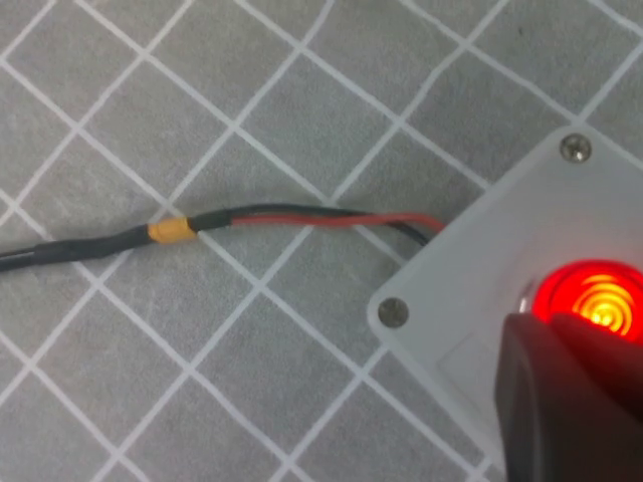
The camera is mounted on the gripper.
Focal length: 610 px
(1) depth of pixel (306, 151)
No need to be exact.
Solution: Approximately 234 millimetres
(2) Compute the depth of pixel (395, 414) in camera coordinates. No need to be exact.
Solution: Approximately 213 millimetres
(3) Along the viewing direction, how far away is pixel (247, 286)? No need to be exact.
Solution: Approximately 229 millimetres
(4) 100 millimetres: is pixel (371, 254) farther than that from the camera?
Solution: Yes
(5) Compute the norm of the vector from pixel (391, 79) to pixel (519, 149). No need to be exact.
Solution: Approximately 55 millimetres
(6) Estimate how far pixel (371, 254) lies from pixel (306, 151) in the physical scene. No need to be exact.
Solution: Approximately 48 millimetres
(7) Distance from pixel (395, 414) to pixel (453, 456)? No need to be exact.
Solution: Approximately 23 millimetres
